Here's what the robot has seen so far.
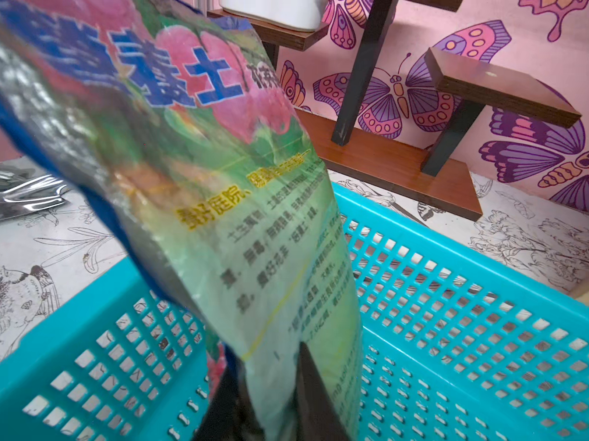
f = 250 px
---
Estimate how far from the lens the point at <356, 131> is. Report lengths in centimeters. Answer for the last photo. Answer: 50.0 centimeters.
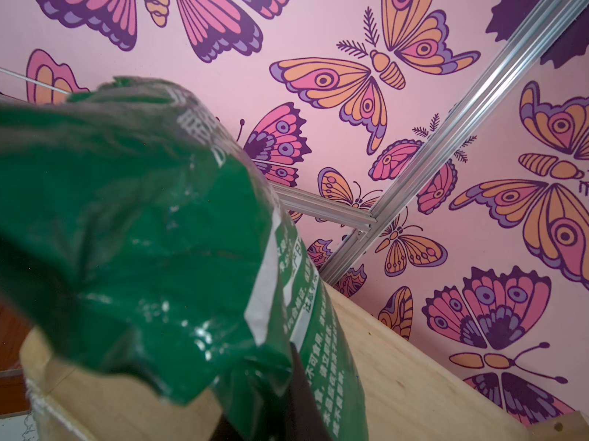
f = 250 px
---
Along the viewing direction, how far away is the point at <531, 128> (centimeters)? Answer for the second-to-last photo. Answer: 48.0 centimeters.
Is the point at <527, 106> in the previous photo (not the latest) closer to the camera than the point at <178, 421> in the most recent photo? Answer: No.
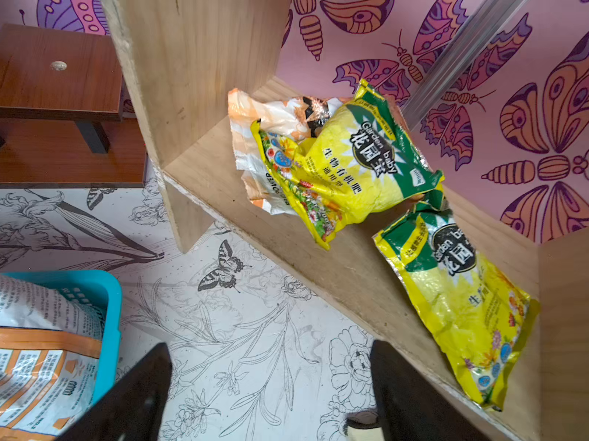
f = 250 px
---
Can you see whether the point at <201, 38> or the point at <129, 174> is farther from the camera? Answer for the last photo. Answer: The point at <129, 174>.
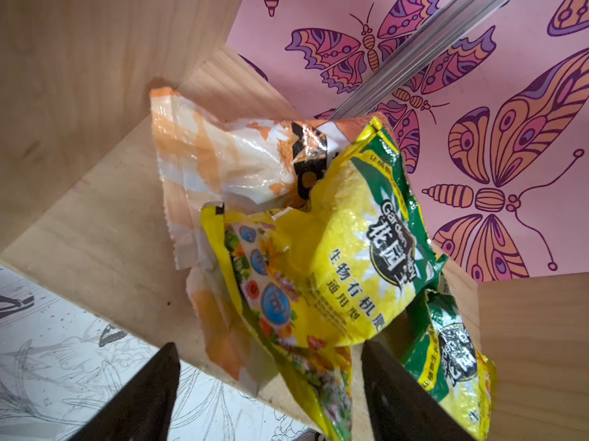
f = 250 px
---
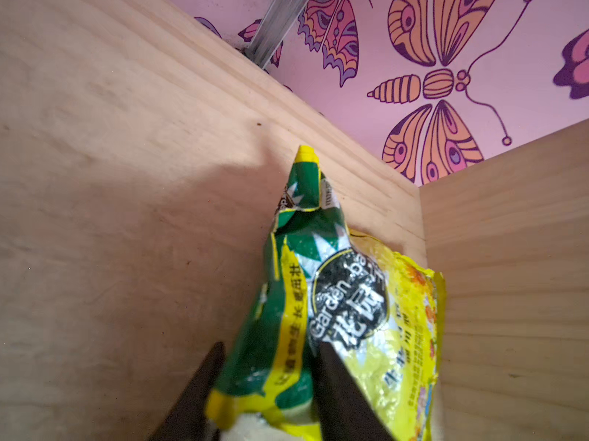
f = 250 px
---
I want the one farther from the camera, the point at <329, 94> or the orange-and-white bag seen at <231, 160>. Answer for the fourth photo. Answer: The point at <329, 94>.
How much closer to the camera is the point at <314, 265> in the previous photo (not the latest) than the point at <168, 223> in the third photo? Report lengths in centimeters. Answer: 30.2 centimeters.
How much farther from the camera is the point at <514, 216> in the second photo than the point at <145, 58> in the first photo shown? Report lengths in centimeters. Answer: 30.6 centimeters.
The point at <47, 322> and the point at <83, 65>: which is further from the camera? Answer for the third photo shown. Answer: The point at <83, 65>.
